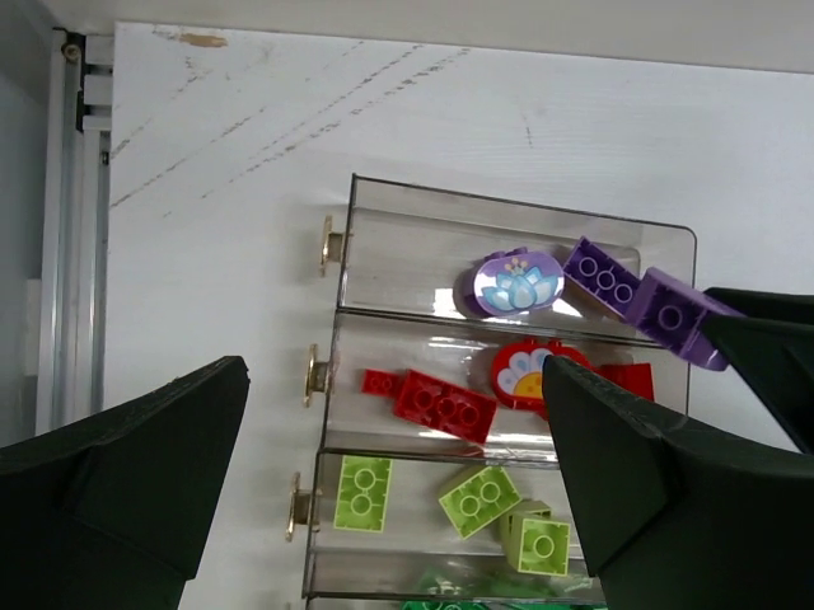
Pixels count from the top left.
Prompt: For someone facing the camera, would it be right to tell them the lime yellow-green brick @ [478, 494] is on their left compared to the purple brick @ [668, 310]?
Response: no

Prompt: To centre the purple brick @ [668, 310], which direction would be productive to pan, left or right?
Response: right

